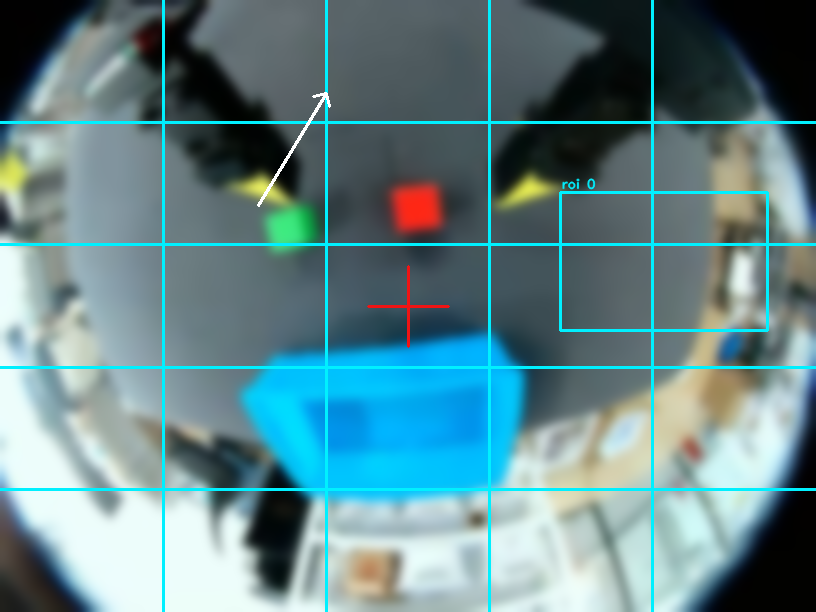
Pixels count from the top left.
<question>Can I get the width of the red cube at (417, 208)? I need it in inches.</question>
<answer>Just about 1.3 inches.</answer>
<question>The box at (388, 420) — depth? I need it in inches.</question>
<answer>About 11.0 inches.</answer>
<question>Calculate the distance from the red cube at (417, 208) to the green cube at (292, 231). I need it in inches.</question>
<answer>Around 3.7 inches.</answer>
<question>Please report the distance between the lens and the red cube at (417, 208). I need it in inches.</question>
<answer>Around 7.0 inches.</answer>
